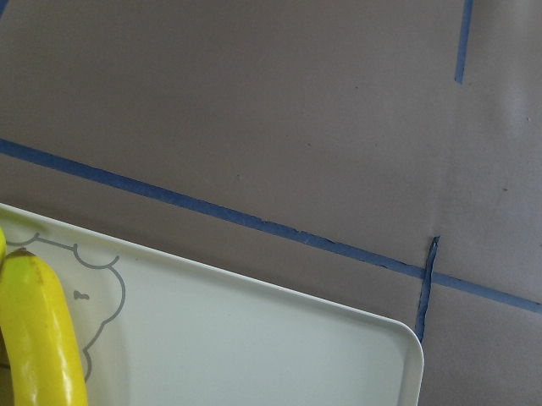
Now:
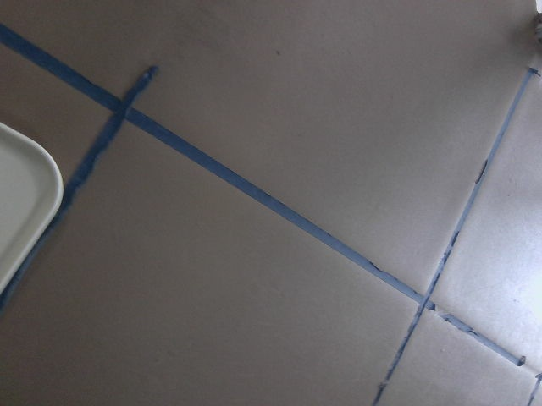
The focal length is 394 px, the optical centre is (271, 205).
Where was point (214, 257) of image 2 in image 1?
[517, 366]
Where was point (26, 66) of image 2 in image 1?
[372, 270]
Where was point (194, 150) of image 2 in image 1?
[477, 286]
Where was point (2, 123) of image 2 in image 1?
[371, 314]
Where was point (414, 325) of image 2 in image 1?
out of view
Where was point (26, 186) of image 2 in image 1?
[395, 353]
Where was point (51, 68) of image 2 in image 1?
[384, 265]
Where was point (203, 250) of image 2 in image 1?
[508, 363]
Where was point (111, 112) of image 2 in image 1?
[422, 280]
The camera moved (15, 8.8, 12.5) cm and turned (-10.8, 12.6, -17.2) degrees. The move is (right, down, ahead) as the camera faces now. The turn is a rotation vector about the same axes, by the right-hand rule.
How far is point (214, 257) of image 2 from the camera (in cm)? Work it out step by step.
In image 1: (517, 366)
Lens distortion: small
Corrected for the turn = (517, 366) rotated by (10.8, -12.6, 17.2) degrees = (361, 318)
Shift in x = 361 - 214 = 147 px
Pixels from centre = 361 - 271 = 90 px
Depth = (focal length × move right - pixels from centre × move ahead) / shift = (394 × 15 - 90 × 12.5) / 147 = (5910 - 1125) / 147 = 4785 / 147 = 32.6 cm
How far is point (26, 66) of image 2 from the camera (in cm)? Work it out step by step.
In image 1: (372, 270)
Lens distortion: small
Corrected for the turn = (372, 270) rotated by (10.8, -12.6, 17.2) degrees = (272, 208)
Shift in x = 272 - 26 = 246 px
Pixels from centre = 272 - 271 = 1 px
Depth = (focal length × move right - pixels from centre × move ahead) / shift = (394 × 15 - 1 × 12.5) / 246 = (5910 - 12.5) / 246 = 5897.5 / 246 = 24.0 cm
